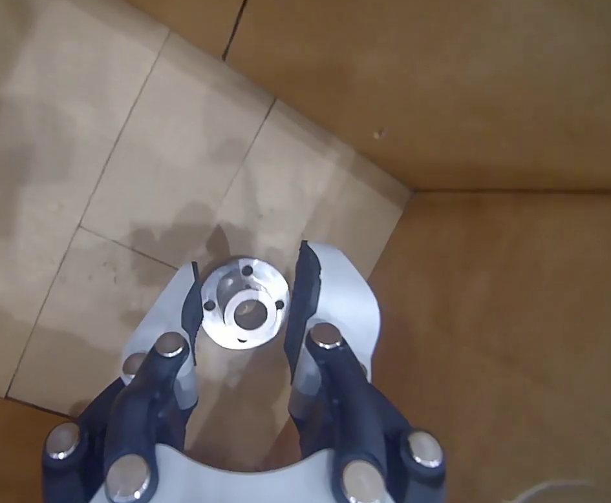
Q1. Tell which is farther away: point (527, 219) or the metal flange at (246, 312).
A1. The metal flange at (246, 312).

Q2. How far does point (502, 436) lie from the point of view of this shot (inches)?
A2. Roughly 4.5 inches.

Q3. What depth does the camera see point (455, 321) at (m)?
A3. Roughly 0.151 meters.

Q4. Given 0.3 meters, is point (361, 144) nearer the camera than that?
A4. Yep.

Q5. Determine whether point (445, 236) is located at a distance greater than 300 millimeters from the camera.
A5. Nope.

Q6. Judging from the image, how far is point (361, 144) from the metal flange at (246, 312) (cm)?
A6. Roughly 11.5 centimeters.

